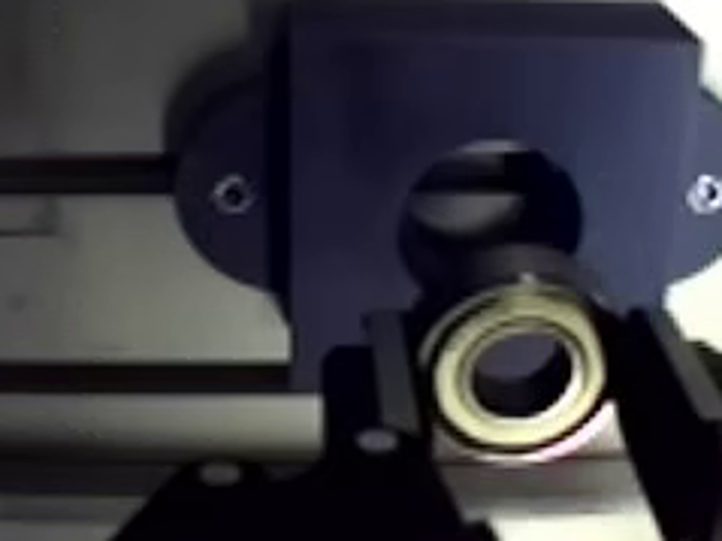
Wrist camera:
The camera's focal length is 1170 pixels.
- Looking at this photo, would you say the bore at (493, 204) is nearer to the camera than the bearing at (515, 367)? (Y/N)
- N
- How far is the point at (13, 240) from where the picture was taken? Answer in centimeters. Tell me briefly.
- 23.8 cm.
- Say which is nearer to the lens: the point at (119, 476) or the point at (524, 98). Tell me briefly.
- Looks like the point at (524, 98).
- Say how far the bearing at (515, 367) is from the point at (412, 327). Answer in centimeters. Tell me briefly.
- Roughly 2.0 cm in a straight line.
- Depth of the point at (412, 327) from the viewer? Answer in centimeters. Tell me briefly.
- About 17.7 cm from the camera.
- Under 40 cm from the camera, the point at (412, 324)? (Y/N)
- Y
